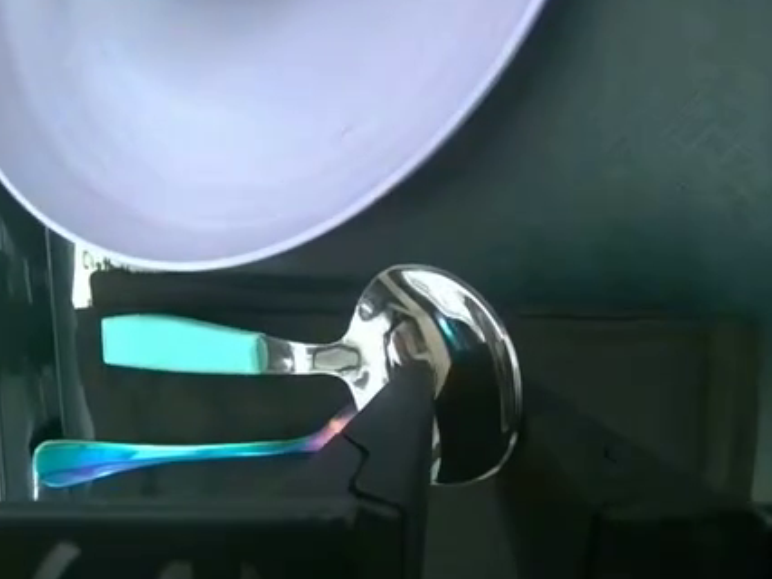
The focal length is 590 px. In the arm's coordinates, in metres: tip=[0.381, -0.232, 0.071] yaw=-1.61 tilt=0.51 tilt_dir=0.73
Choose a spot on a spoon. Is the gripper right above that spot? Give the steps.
Spoon: pixel (425, 324)
Where the gripper would land: (458, 379)
Offset right in the picture: about -0.005 m
Offset up in the picture: about 0.010 m
Picture right, in the arm's axes = (cos(yaw), sin(yaw)) = (cos(-1.61), sin(-1.61)) = (-0.039, -0.999)
Picture up, in the arm's axes = (-sin(yaw), cos(yaw)) = (0.999, -0.039)
Move = offset right * picture right + offset up * picture up = -0.005 * (-0.039, -0.999) + 0.010 * (0.999, -0.039) = (0.010, 0.005) m
New position = tip + move = (0.381, -0.232) + (0.010, 0.005) = (0.391, -0.227) m
Length of the move = sqrt(0.010^2 + 0.005^2) = 0.011 m
Lined up (within 0.02 m)? 0.011 < 0.02, so yes
